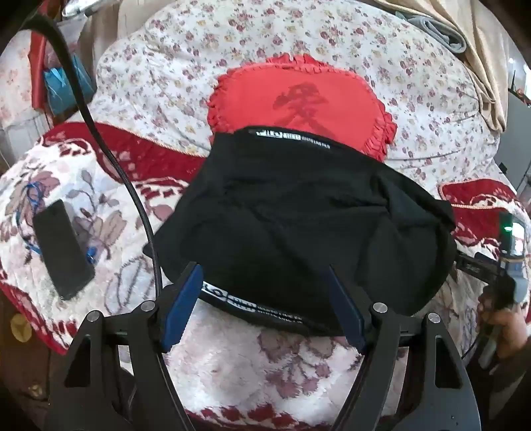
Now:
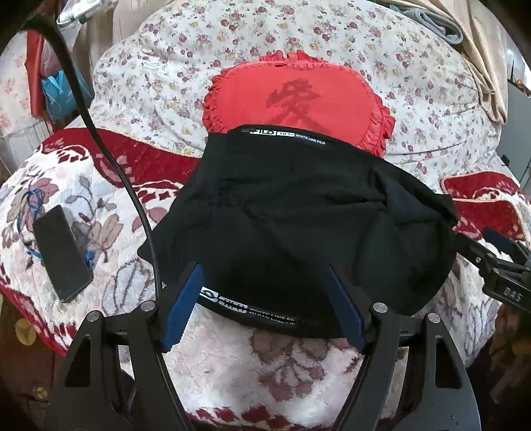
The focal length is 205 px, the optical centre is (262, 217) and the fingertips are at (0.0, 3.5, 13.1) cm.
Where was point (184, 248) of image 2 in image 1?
[190, 247]
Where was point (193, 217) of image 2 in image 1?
[200, 215]
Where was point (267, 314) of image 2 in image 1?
[275, 313]
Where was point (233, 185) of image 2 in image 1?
[239, 185]
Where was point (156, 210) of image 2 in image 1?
[160, 207]
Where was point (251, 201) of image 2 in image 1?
[257, 201]
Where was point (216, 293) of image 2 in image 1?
[225, 292]
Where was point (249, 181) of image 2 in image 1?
[256, 181]
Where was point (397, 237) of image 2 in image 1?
[398, 241]
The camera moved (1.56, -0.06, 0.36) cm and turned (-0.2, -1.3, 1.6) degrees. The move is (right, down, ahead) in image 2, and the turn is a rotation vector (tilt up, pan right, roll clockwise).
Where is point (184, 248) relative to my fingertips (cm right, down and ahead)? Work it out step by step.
Same point in image 1: (190, 247)
Lens distortion: too large to triangulate
Depth ≈ 22.0 cm
Right of the camera ≈ -9.0 cm
Down from the camera ≈ 3.6 cm
Offset = (right, down, depth) - fingertips = (-9.0, 3.6, 22.0) - (0.0, 3.5, 13.1) = (-9.0, 0.1, 8.9) cm
Would closing now pinch that exact spot? no
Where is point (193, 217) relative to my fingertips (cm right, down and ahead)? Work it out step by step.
Same point in image 1: (200, 215)
Lens distortion: too large to triangulate
Depth ≈ 24.2 cm
Right of the camera ≈ -8.6 cm
Down from the camera ≈ 0.0 cm
Offset = (right, down, depth) - fingertips = (-8.6, 0.0, 24.2) - (0.0, 3.5, 13.1) = (-8.6, -3.5, 11.1) cm
Would closing now pinch that exact spot? no
